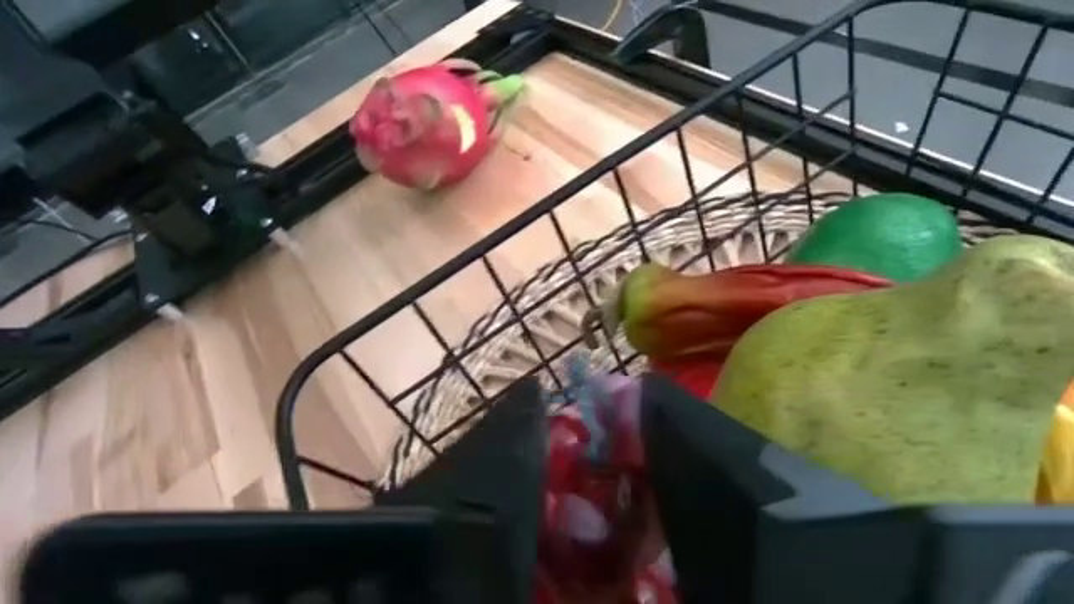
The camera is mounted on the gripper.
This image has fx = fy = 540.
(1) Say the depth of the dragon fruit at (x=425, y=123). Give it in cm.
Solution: approx. 37.1 cm
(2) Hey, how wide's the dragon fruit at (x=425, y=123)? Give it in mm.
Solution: approx. 92 mm
